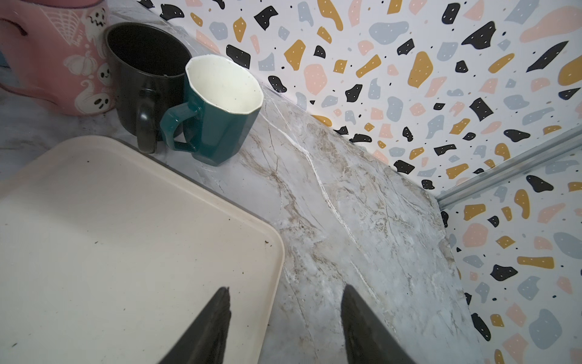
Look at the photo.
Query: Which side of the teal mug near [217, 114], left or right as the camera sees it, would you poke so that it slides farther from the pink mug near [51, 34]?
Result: left
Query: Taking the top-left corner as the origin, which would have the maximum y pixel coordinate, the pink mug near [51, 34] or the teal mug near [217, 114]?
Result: the teal mug
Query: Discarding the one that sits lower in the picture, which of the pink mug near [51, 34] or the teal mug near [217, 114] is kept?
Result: the pink mug
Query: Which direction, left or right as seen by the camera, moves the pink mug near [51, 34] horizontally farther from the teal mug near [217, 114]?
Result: left
